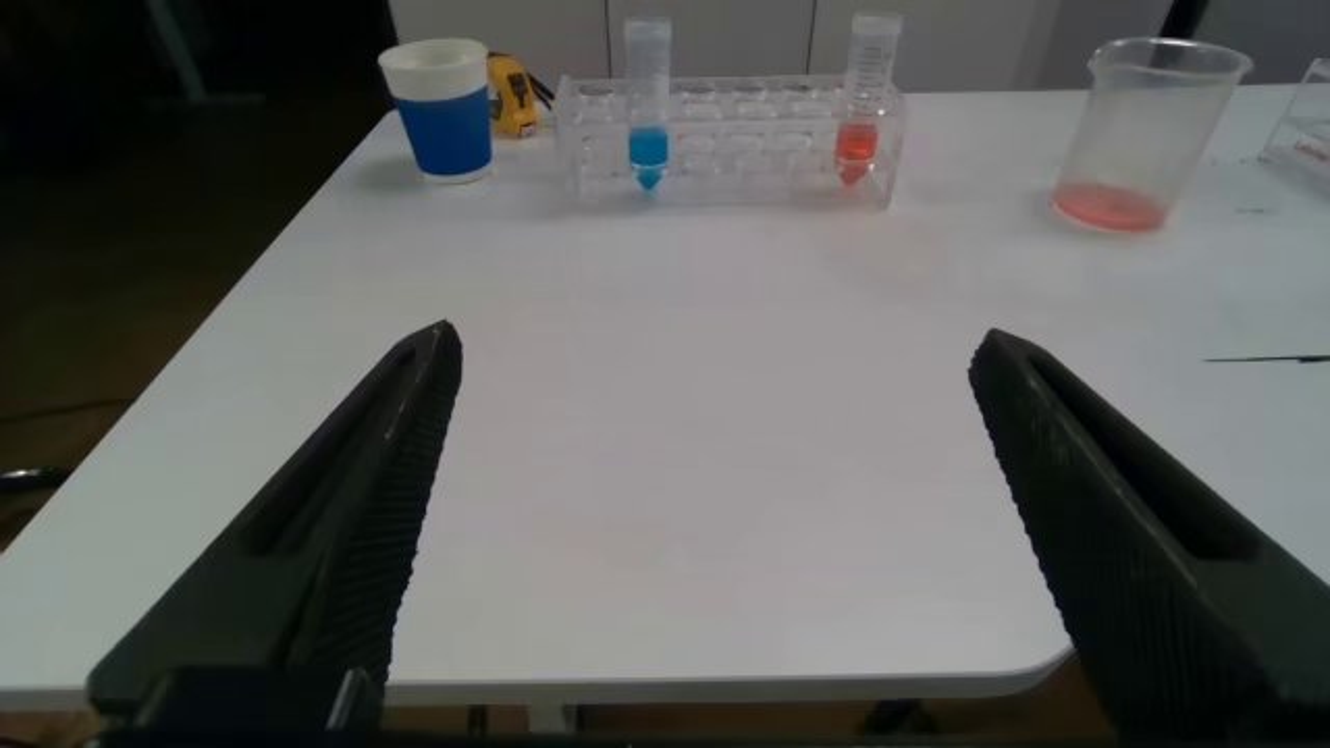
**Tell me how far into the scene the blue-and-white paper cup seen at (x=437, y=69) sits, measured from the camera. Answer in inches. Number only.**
18.4

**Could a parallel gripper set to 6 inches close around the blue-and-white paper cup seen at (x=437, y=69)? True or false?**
True

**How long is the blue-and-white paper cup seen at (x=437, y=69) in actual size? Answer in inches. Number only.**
4.2

